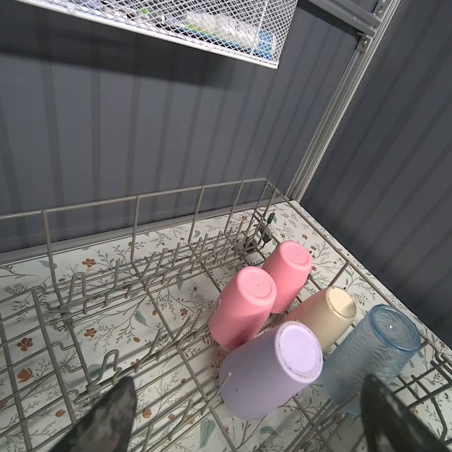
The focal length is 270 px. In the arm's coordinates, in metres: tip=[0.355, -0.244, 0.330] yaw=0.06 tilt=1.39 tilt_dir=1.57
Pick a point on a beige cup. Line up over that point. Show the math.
Beige cup: pixel (325, 312)
Where the gripper would land: below the picture
Offset right in the picture ~ 0.172 m
Offset up in the picture ~ 0.197 m
Picture right, in the arm's axes = (cos(yaw), sin(yaw)) = (cos(0.06), sin(0.06)) = (0.998, 0.060)
Picture up, in the arm's axes = (-sin(yaw), cos(yaw)) = (-0.060, 0.998)
Move = offset right * picture right + offset up * picture up = 0.172 * (0.998, 0.060) + 0.197 * (-0.060, 0.998) = (0.160, 0.207) m
Target = tip + move = (0.355, -0.244) + (0.160, 0.207) = (0.515, -0.037) m
Length of the move = sqrt(0.160**2 + 0.207**2) = 0.262 m
Lined up before the move (within 0.02 m)? 0.262 >= 0.02, so no
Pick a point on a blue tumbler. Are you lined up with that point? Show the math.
Blue tumbler: pixel (382, 343)
Where the gripper would land: below the picture
Offset right in the picture ~ 0.218 m
Offset up in the picture ~ 0.141 m
Picture right, in the arm's axes = (cos(yaw), sin(yaw)) = (cos(0.06), sin(0.06)) = (0.998, 0.060)
Picture up, in the arm's axes = (-sin(yaw), cos(yaw)) = (-0.060, 0.998)
Move = offset right * picture right + offset up * picture up = 0.218 * (0.998, 0.060) + 0.141 * (-0.060, 0.998) = (0.209, 0.154) m
Target = tip + move = (0.355, -0.244) + (0.209, 0.154) = (0.564, -0.090) m
Length of the move = sqrt(0.209**2 + 0.154**2) = 0.260 m
Lined up (within 0.02 m)? 0.260 >= 0.02, so no
